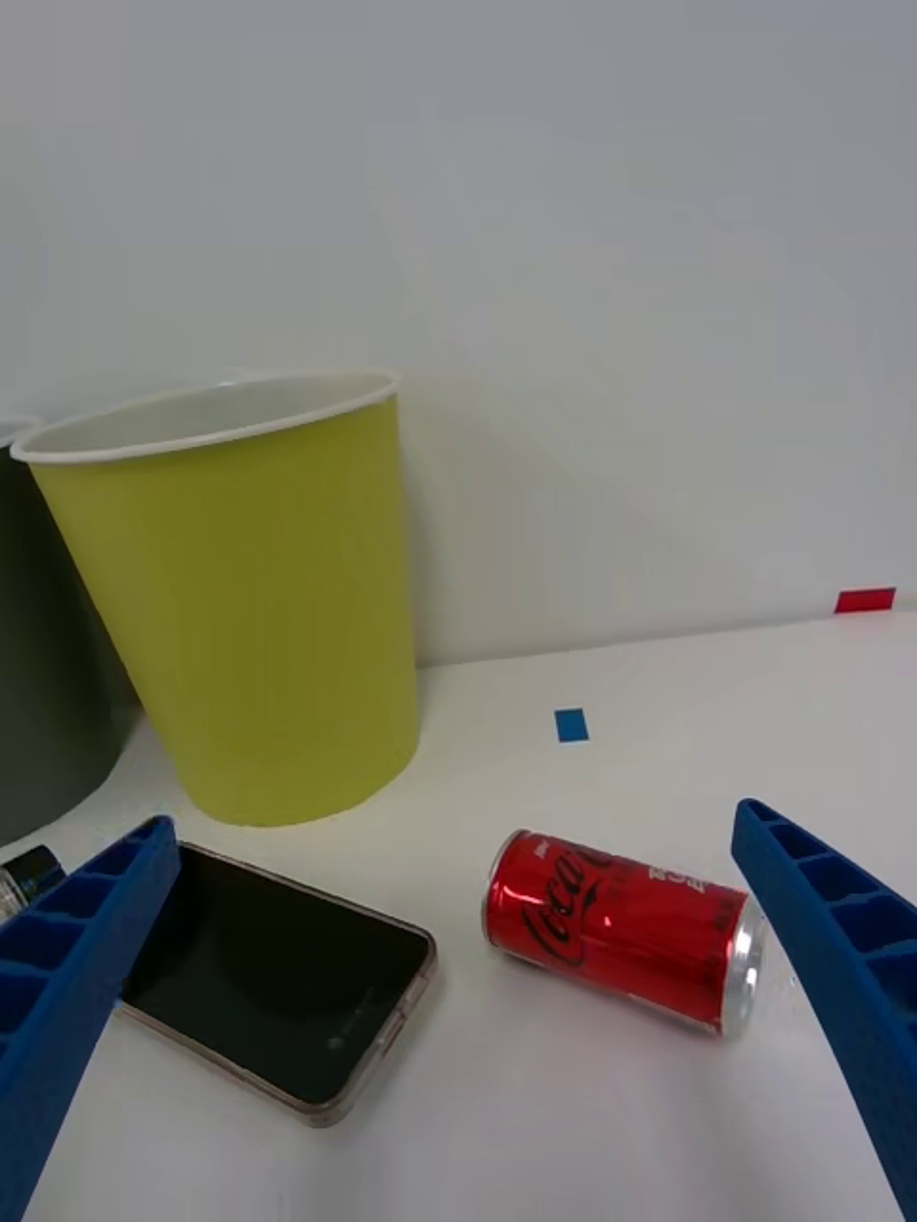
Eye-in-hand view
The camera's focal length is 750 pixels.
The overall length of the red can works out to 10.7cm.
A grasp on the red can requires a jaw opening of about 5.1cm.
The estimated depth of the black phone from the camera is 29.5cm.
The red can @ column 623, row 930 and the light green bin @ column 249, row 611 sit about 22.5cm from each other.
